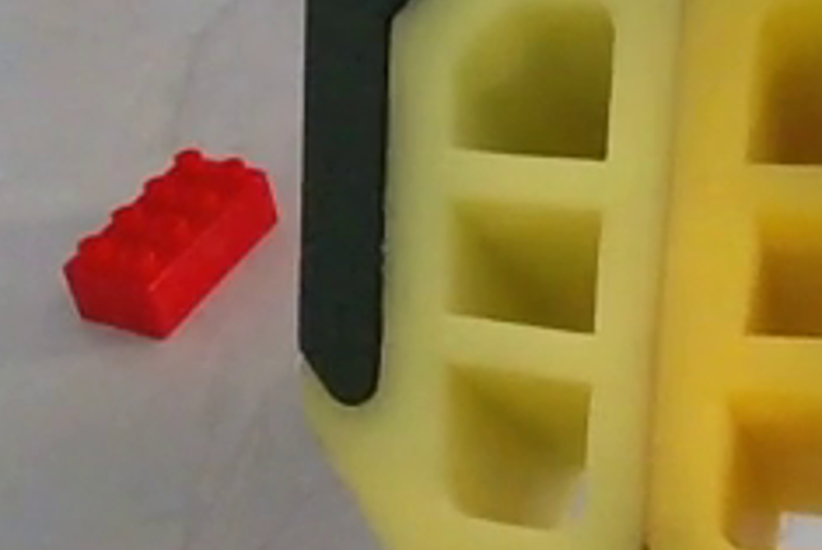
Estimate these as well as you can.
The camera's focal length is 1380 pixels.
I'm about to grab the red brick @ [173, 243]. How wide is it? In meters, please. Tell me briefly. Measured across, the red brick @ [173, 243] comes to 0.035 metres.
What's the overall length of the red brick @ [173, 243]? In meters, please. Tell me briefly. The longest measurement of the red brick @ [173, 243] is around 0.068 metres.
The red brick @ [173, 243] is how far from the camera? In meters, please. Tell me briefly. The red brick @ [173, 243] sits 0.404 metres from the camera.
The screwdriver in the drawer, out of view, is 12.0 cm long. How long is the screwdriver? 12.0 cm
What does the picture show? A red toy brick lies on a pale grey surface beside a yellow gripper with rectangular openings and a dark strip.
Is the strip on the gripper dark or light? Dark
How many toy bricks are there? There is one toy brick.
